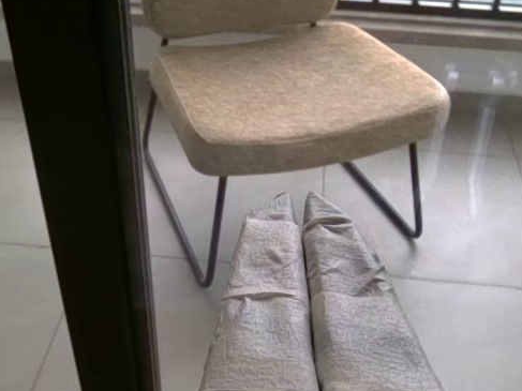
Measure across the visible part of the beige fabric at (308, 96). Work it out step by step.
Real size ≈ 62.9 cm
Edge pixels: (171, 117), (431, 78)
Size in pixels = √((431 − 171)² + (117 − 78)²) = 263 px
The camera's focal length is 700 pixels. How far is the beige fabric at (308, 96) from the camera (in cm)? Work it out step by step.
Distance = focal length × real size ÷ size in pixels = 700 × 62.9 ÷ 263 = 167.4 cm
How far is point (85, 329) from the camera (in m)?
0.924
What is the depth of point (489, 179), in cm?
200.9
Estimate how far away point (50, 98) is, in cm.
69.5
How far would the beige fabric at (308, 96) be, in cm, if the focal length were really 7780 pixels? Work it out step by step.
Distance = focal length × real size ÷ size in pixels = 7780 × 62.9 ÷ 263 = 1860.7 cm
